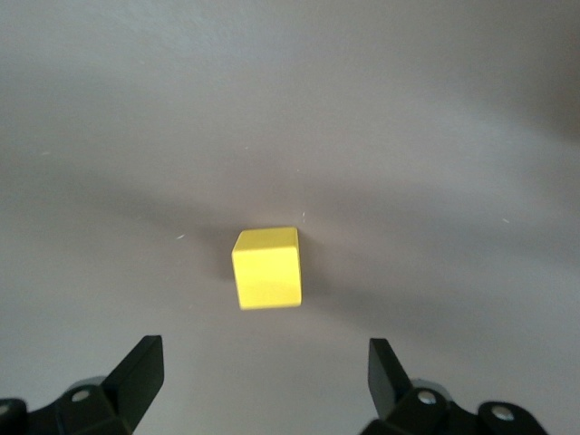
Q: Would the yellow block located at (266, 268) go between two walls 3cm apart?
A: No.
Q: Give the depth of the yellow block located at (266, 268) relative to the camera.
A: 10.5in.
